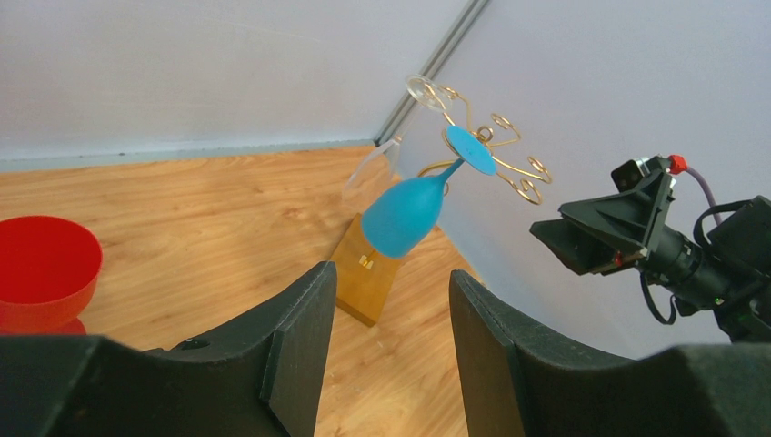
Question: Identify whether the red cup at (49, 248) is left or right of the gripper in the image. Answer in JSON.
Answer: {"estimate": "left"}

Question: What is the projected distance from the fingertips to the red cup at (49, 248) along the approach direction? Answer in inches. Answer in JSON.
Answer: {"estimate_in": 4.5}

